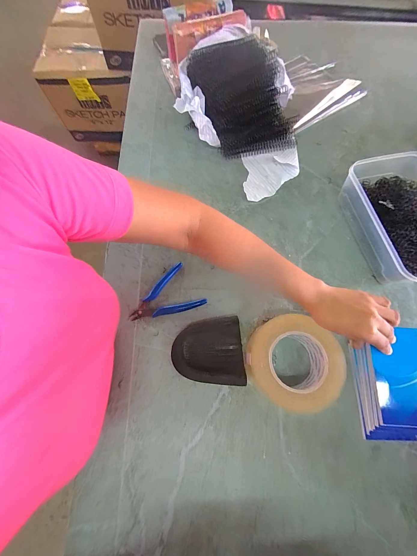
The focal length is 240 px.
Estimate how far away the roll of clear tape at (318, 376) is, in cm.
35.5
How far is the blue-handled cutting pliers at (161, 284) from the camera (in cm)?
40.2
